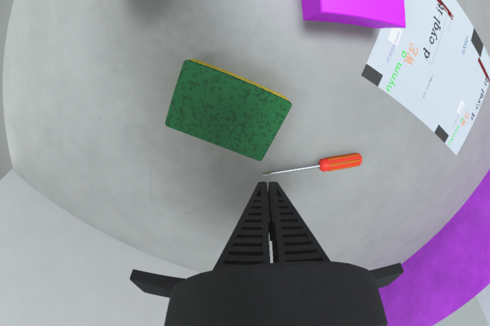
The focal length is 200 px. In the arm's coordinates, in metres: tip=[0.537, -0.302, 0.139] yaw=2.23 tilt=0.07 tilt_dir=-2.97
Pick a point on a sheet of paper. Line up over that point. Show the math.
Sheet of paper: pixel (431, 68)
Where the gripper would land: (258, 137)
Offset right in the image ≈ 0.238 m
Offset up in the image ≈ 0.099 m
Image right, in the arm's axes = (cos(yaw), sin(yaw)) = (cos(2.23), sin(2.23)) = (-0.612, 0.790)
Image up, in the arm's axes = (-sin(yaw), cos(yaw)) = (-0.790, -0.612)
Move = offset right × image right + offset up × image up = 0.238 × (-0.612, 0.790) + 0.099 × (-0.790, -0.612) = (-0.224, 0.127) m
New position = tip + move = (0.537, -0.302) + (-0.224, 0.127) = (0.313, -0.175) m
Distance to move = √((-0.224)² + 0.127²) = 0.257 m
Lined up before moving (within 0.02 m)? 0.257 ≥ 0.02, so no
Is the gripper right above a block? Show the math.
Block: pixel (356, 10)
Where the gripper would land: (258, 137)
Offset right in the image ≈ 0.075 m
Offset up in the image ≈ 0.126 m
Image right, in the arm's axes = (cos(yaw), sin(yaw)) = (cos(2.23), sin(2.23)) = (-0.612, 0.790)
Image up, in the arm's axes = (-sin(yaw), cos(yaw)) = (-0.790, -0.612)
Move = offset right × image right + offset up × image up = 0.075 × (-0.612, 0.790) + 0.126 × (-0.790, -0.612) = (-0.145, -0.018) m
New position = tip + move = (0.537, -0.302) + (-0.145, -0.018) = (0.392, -0.320) m
Distance to move = √((-0.145)² + (-0.018)²) = 0.146 m
Lined up (within 0.02 m)? 0.146 ≥ 0.02, so no
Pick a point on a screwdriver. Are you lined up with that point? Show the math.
Screwdriver: pixel (327, 164)
Where the gripper would land: (258, 137)
Offset right in the image ≈ 0.083 m
Offset up in the image ≈ -0.039 m
Image right, in the arm's axes = (cos(yaw), sin(yaw)) = (cos(2.23), sin(2.23)) = (-0.612, 0.790)
Image up, in the arm's axes = (-sin(yaw), cos(yaw)) = (-0.790, -0.612)
Move = offset right × image right + offset up × image up = 0.083 × (-0.612, 0.790) + (-0.039) × (-0.790, -0.612) = (-0.020, 0.089) m
New position = tip + move = (0.537, -0.302) + (-0.020, 0.089) = (0.517, -0.213) m
Distance to move = √((-0.020)² + 0.089²) = 0.091 m
Lined up (within 0.02 m)? 0.091 ≥ 0.02, so no
